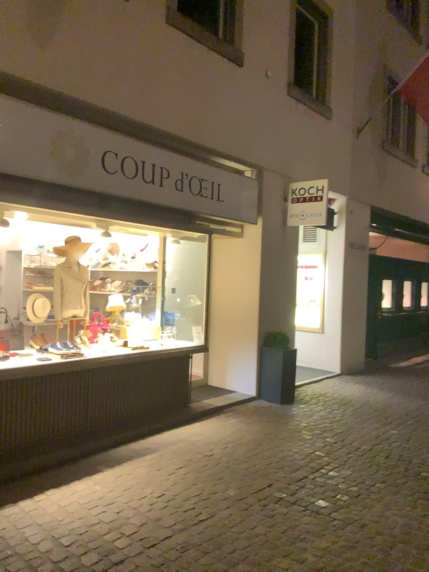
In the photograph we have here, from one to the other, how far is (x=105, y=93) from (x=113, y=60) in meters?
0.33

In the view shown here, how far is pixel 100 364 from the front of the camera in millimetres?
4645

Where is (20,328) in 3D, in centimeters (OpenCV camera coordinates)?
(-196, 49, 480)

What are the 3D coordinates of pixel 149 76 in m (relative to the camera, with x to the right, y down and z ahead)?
(-0.63, -2.01, 4.67)

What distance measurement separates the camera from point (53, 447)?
420cm

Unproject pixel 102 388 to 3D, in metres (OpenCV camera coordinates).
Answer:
(-1.11, 1.09, 4.76)

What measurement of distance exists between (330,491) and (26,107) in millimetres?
3855

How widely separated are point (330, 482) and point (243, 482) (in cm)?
70

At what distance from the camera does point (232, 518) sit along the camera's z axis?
3.23 metres

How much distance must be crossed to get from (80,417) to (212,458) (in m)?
1.37

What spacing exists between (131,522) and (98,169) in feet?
9.63

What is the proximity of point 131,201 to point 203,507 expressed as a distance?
9.38ft

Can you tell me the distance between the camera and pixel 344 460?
4.29 m

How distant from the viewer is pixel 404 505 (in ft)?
11.2

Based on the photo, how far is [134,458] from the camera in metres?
4.16

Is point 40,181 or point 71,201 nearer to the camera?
point 40,181

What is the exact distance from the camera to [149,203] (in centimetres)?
489

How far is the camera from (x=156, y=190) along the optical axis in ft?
16.1

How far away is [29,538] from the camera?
2910mm
